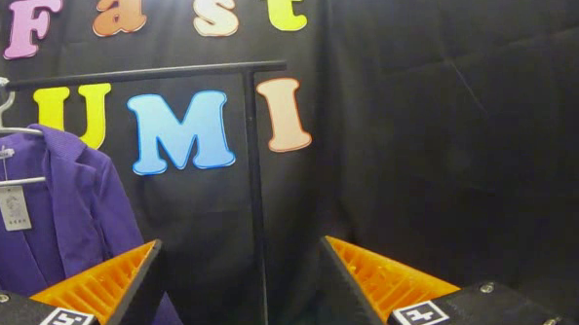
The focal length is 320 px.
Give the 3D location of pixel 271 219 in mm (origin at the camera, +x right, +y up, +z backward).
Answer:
(-60, -239, -1133)

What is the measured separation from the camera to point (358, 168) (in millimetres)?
1119

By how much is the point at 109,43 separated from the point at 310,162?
36.82 inches

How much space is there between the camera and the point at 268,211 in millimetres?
1131

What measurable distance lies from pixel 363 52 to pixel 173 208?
3.008ft

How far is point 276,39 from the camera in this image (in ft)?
3.766

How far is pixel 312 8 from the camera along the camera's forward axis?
1.188 metres

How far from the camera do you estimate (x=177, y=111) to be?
1.020 metres

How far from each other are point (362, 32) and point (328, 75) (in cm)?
23.9

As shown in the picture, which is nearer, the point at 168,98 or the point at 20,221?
the point at 20,221

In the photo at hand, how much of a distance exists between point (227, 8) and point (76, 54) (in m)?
0.655

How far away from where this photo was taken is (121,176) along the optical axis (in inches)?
37.76

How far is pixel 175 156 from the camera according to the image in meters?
1.014

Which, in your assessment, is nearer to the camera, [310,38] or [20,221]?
[20,221]

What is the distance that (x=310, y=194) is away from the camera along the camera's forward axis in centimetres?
118.4

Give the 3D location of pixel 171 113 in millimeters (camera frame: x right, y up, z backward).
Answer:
(-405, 184, -1005)

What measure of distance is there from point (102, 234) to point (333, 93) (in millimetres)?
978

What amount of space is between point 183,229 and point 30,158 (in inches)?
27.19

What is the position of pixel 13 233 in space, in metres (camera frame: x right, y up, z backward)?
(-0.426, -0.163, -0.348)

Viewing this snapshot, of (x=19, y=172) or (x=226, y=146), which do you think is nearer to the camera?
(x=19, y=172)

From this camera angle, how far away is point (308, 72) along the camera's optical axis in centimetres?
117.9
